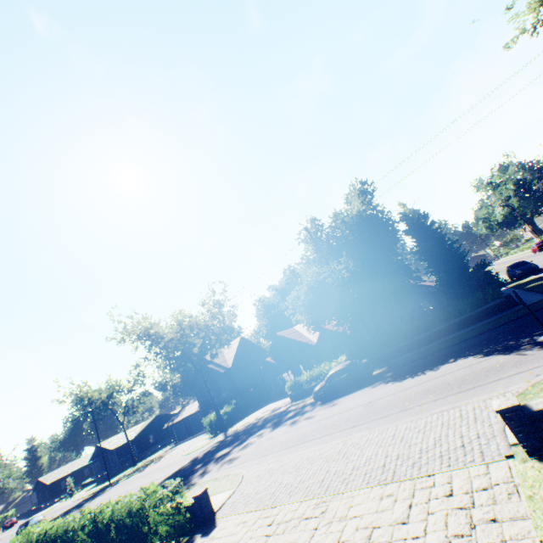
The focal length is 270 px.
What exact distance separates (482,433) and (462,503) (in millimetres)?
2281

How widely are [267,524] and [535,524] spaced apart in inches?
253

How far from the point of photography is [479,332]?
615 inches

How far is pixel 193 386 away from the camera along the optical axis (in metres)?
47.9

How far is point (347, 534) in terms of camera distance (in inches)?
226

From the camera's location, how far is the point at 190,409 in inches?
1953

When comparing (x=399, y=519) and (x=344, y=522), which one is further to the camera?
(x=344, y=522)

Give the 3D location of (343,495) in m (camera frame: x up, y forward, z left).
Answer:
(-5.90, 7.14, -1.89)

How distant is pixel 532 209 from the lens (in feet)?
223

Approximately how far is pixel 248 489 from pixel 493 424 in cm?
896

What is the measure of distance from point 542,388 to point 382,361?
15346 millimetres

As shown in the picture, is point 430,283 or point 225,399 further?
point 225,399

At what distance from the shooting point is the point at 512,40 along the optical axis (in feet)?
71.3

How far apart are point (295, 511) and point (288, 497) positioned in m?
1.04

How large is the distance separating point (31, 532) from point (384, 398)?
22.6 metres

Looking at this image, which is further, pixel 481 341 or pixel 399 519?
pixel 481 341

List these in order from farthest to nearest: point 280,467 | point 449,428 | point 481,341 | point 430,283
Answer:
point 430,283
point 481,341
point 280,467
point 449,428

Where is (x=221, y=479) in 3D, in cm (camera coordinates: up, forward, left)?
(-1045, 1362, 249)

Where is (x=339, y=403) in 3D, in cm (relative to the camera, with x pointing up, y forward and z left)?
(-814, 1675, -421)

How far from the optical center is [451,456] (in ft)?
21.0

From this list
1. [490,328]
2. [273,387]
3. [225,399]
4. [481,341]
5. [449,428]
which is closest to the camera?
[449,428]

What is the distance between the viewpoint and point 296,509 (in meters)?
7.66

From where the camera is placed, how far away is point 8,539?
127 feet
